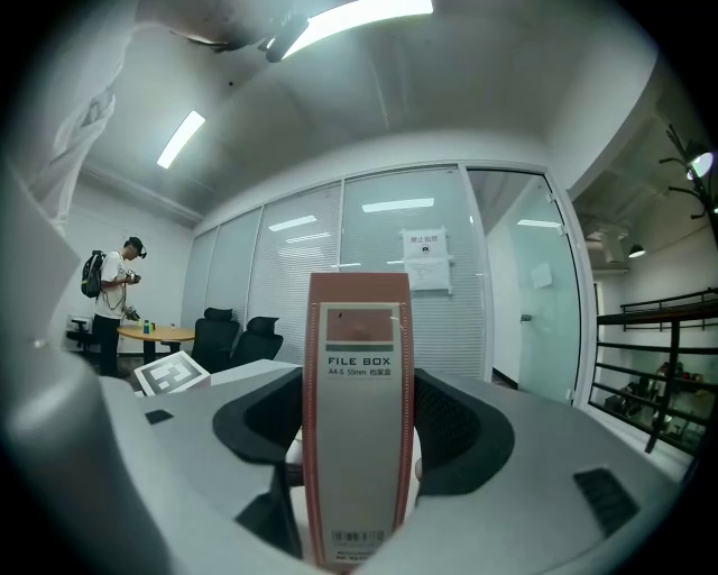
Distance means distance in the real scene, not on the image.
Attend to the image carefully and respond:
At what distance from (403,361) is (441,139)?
2081mm

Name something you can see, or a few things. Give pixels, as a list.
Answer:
- person (113, 295)

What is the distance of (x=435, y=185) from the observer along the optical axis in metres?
1.25

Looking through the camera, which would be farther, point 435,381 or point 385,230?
point 385,230

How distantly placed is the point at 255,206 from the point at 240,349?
1809mm

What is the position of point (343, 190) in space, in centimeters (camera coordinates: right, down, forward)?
(-12.9, -94.3, 152.4)

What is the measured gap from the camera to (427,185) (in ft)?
4.17

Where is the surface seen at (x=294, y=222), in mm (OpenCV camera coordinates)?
(-655, -669, 1654)

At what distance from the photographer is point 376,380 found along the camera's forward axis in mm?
93

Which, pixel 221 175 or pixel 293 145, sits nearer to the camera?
pixel 293 145

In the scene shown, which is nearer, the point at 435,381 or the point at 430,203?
the point at 435,381

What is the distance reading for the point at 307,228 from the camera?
5.183 feet

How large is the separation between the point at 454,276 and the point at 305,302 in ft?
3.98

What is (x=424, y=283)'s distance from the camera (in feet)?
3.79

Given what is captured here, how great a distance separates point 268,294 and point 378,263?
113.7 centimetres

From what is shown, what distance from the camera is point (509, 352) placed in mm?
1785

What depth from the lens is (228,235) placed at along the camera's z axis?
2095 millimetres

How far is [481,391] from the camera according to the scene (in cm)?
6.3
